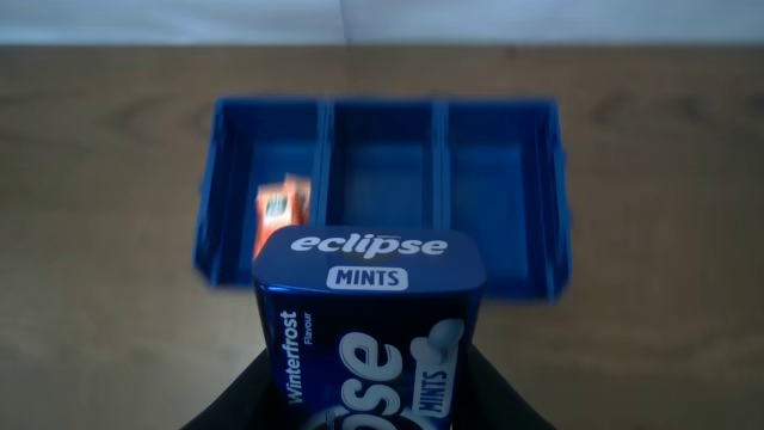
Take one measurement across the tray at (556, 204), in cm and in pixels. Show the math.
Real span ≈ 29.4 cm
Edges: (200, 197), (568, 200)
Apparent span = sqrt((568 - 200)^2 + (200 - 197)^2) = 368 px
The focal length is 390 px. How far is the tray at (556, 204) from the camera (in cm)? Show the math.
Depth = focal length * real span / apparent span = 390 * 29.4 / 368 = 31.2 cm
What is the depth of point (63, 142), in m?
0.428
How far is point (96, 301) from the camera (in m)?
0.379
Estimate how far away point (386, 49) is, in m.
0.448
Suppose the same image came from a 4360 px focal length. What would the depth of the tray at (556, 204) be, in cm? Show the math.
Depth = focal length * real span / apparent span = 4360 * 29.4 / 368 = 348.3 cm
